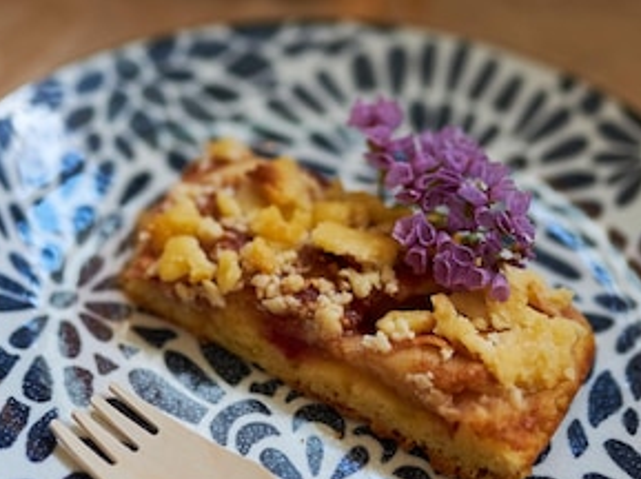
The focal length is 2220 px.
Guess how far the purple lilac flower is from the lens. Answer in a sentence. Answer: I'd say 0.476 meters.
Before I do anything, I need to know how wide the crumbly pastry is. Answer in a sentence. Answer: My estimate is 0.043 meters.
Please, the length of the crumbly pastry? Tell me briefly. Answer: Around 0.097 meters, longest side.
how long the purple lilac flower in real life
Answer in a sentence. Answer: I'd guess 0.051 meters.
